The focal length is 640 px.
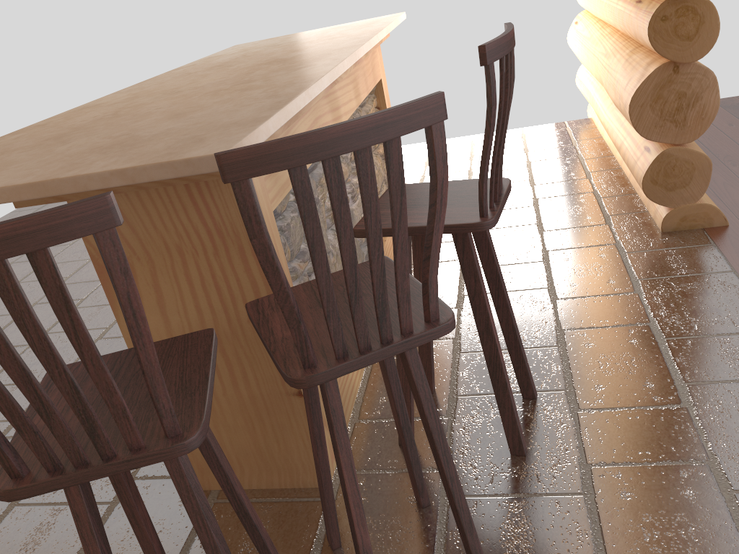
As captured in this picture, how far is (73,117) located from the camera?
236 cm

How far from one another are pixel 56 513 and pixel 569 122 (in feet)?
16.3

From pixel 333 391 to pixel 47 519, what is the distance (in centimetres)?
156

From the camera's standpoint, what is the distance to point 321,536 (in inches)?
78.3

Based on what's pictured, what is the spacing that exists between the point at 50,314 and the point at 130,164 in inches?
121

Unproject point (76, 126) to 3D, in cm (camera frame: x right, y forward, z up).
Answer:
(-98, 213, 50)

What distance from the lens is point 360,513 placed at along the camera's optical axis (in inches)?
57.7

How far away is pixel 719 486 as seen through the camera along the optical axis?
6.13ft

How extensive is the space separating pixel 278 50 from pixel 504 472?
2.35 metres

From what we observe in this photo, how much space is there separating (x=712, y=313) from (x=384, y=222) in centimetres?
160

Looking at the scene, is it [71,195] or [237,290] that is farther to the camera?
[237,290]

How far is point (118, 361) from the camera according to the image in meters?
1.44

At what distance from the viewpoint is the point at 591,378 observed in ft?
7.96

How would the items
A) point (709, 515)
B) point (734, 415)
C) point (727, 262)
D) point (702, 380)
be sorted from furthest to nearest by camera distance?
point (727, 262) > point (702, 380) > point (734, 415) > point (709, 515)

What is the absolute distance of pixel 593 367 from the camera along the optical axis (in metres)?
2.48

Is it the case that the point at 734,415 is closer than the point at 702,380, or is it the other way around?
the point at 734,415

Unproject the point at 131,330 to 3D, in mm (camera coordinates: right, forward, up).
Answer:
(-372, 1000, -84)

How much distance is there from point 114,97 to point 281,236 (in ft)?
3.96

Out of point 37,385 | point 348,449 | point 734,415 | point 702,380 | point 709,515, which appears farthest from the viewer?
point 702,380

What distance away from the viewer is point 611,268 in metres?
3.16

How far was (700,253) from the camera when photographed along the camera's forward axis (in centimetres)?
313

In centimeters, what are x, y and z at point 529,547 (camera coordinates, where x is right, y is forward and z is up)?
(45, 181, -77)
